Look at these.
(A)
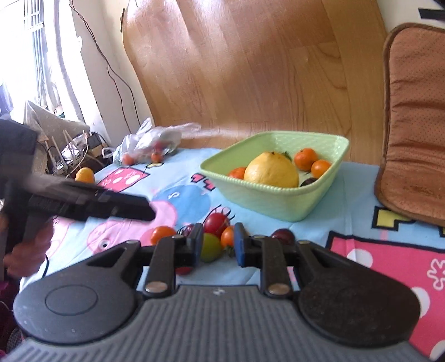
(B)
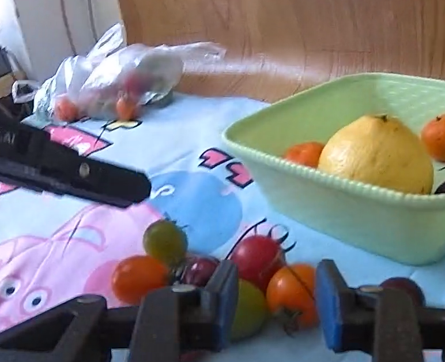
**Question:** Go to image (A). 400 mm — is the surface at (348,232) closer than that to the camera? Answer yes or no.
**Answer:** Yes

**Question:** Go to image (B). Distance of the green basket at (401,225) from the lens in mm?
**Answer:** 187

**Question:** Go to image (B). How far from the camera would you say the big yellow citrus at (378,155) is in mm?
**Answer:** 209

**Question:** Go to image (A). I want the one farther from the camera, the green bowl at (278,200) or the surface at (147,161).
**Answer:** surface at (147,161)

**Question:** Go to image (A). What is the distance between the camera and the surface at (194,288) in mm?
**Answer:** 55

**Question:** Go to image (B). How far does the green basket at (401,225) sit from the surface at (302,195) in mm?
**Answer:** 63

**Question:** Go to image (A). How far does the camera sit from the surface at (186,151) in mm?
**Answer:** 562

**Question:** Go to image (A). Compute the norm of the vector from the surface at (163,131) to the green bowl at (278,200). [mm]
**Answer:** 427

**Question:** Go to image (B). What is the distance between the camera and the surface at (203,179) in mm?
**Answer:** 346

